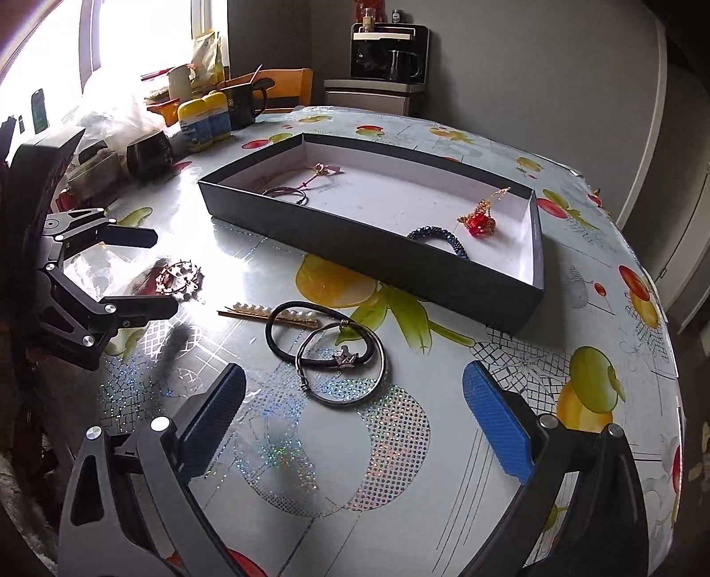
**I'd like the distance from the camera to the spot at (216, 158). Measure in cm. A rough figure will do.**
about 38cm

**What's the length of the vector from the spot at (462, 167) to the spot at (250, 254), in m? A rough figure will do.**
about 0.23m

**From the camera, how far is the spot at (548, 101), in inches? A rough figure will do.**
about 32in

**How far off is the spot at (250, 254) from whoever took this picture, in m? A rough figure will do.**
about 0.20m

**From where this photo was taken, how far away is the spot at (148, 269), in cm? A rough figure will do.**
about 19cm

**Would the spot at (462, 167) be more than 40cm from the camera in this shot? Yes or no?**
no

